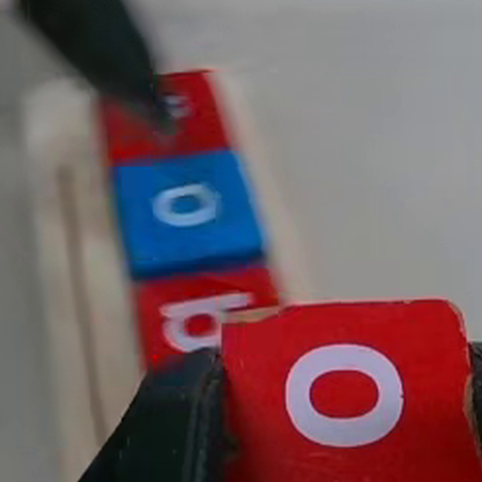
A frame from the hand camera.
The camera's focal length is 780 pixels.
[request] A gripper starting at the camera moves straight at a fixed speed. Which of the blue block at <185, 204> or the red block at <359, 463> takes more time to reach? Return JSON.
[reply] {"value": "the blue block"}
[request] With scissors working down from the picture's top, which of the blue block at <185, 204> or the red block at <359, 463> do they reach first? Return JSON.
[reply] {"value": "the blue block"}
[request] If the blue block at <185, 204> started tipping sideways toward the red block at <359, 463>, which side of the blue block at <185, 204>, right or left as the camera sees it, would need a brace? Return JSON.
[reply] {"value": "right"}
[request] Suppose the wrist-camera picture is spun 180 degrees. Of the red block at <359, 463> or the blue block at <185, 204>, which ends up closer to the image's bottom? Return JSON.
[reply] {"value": "the blue block"}
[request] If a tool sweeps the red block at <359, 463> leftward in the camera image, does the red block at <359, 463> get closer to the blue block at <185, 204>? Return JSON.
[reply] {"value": "yes"}
